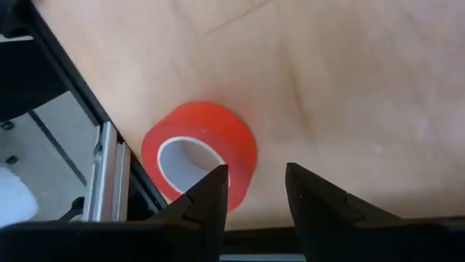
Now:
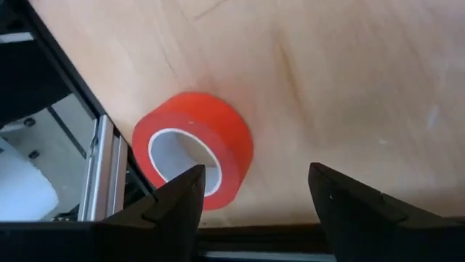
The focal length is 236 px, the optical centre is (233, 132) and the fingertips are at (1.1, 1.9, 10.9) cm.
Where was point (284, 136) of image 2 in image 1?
[287, 143]
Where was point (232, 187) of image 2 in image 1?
[240, 191]
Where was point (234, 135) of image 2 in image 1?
[241, 142]
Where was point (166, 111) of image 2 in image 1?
[177, 120]
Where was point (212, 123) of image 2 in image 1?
[220, 131]
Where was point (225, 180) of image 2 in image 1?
[234, 185]
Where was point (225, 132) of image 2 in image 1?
[233, 140]
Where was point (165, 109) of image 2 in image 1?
[175, 118]
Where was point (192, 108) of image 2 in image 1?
[201, 117]
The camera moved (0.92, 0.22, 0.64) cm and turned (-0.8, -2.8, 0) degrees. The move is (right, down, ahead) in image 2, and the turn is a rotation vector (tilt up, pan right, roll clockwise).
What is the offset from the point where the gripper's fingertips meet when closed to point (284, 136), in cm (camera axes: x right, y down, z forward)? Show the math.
Same point in image 1: (287, 143)
Lens distortion: small
Corrected for the turn = (287, 143) rotated by (0.8, 2.8, 0) degrees = (299, 140)
Shift in x = 299 - 284 = 15 px
Pixels from centre = 299 - 233 = 66 px
Depth = (focal length × move right - pixels from centre × move ahead) / shift = (236 × 0.92 - 66 × 0.64) / 15 = (217.12 - 42.24) / 15 = 174.88 / 15 = 11.7 cm
Right of the camera = (x - centre x) × depth / focal length = (284 - 233) × 11.7 / 236 = 2.5 cm
Down from the camera = (y - centre y) × depth / focal length = (136 - 132) × 11.7 / 236 = 0.2 cm
Offset = (right, down, depth) - fingertips = (2.5, 0.2, 11.7) - (1.1, 1.9, 10.9) = (1.4, -1.7, 0.8) cm
Between the fingers? maybe
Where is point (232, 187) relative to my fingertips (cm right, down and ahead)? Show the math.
Same point in image 1: (240, 191)
Lens distortion: small
Corrected for the turn = (240, 191) rotated by (0.8, 2.8, 0) degrees = (252, 188)
Shift in x = 252 - 232 = 20 px
Pixels from centre = 252 - 233 = 19 px
Depth = (focal length × move right - pixels from centre × move ahead) / shift = (236 × 0.92 - 19 × 0.64) / 20 = (217.12 - 12.16) / 20 = 204.96 / 20 = 10.2 cm
Right of the camera = (x - centre x) × depth / focal length = (232 - 233) × 10.2 / 236 = 0.0 cm
Down from the camera = (y - centre y) × depth / focal length = (187 - 132) × 10.2 / 236 = 2.4 cm
Offset = (right, down, depth) - fingertips = (0.0, 2.4, 10.2) - (1.1, 1.9, 10.9) = (-1.1, 0.5, -0.7) cm
Between the fingers? yes
